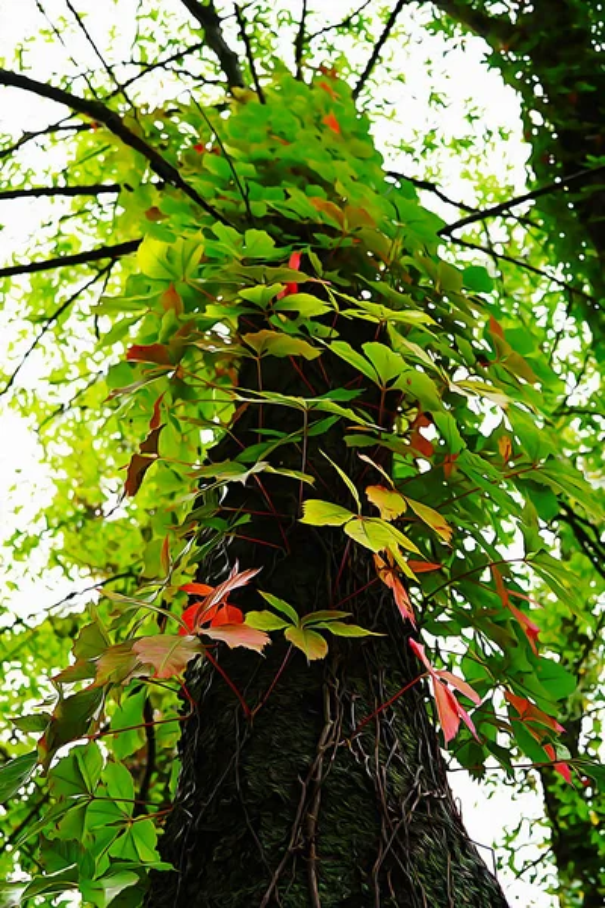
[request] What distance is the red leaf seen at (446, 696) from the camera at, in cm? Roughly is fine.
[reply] Relative to the camera, the red leaf seen at (446, 696) sits at a depth of 140 cm.
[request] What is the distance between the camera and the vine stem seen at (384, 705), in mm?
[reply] The vine stem seen at (384, 705) is at a depth of 1535 mm.
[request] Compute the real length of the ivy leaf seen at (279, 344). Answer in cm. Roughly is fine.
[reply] The estimate for the length of the ivy leaf seen at (279, 344) is 10 cm.
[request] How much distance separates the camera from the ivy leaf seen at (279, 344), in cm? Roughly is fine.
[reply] Along the camera's viewing axis, the ivy leaf seen at (279, 344) is 171 cm out.
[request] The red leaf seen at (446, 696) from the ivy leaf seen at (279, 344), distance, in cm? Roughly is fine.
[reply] Measured in 3D, the distance from the red leaf seen at (446, 696) to the ivy leaf seen at (279, 344) is 54 cm.
